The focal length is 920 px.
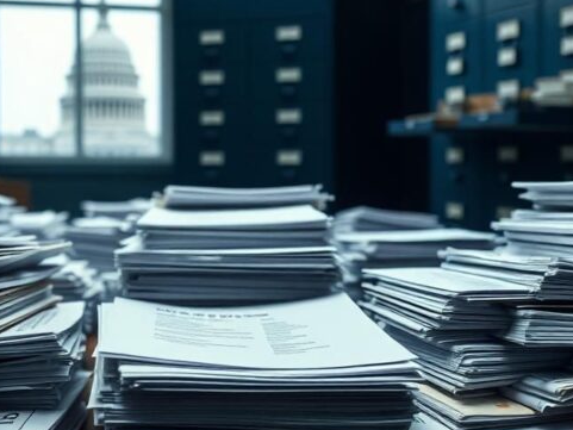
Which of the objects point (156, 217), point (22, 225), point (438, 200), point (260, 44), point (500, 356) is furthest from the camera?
point (260, 44)

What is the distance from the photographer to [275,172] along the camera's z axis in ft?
16.5

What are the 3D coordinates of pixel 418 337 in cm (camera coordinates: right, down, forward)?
(13, 12, 89)

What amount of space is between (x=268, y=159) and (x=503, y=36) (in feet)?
5.67

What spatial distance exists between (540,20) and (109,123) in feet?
10.0

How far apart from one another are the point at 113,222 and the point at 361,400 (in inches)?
51.6

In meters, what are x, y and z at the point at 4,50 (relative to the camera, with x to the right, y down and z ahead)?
(-1.72, -1.00, 5.55)

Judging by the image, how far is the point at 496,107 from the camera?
3075 mm

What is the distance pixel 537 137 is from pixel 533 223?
2552 mm

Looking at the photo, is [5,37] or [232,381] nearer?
[232,381]

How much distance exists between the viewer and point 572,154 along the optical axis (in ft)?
10.6

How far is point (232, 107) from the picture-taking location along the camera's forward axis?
5.02 meters

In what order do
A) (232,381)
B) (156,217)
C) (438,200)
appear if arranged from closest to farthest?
1. (232,381)
2. (156,217)
3. (438,200)

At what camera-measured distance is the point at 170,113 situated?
19.0 feet

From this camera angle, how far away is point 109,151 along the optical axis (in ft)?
18.5

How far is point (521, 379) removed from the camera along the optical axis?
81 cm

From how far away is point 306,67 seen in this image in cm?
498

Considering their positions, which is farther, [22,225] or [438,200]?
[438,200]

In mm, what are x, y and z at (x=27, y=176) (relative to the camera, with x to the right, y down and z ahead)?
(-1522, -225, 5357)

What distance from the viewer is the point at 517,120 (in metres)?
2.89

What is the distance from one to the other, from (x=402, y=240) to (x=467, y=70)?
8.86 feet

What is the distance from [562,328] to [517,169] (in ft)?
9.28
